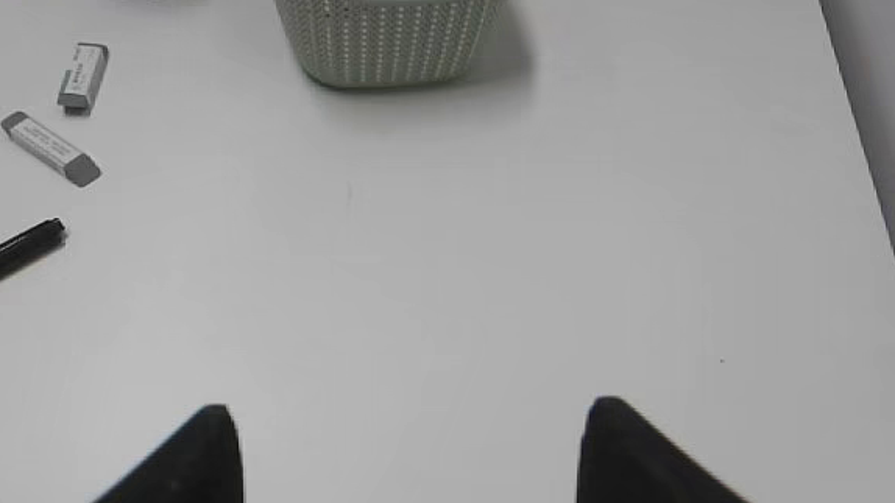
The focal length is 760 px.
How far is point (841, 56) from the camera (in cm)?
57.2
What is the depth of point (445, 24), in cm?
45.2
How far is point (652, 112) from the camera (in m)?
0.505
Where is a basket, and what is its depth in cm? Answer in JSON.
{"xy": [370, 22], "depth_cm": 44.1}
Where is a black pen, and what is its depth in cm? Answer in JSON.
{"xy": [38, 240], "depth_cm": 39.6}
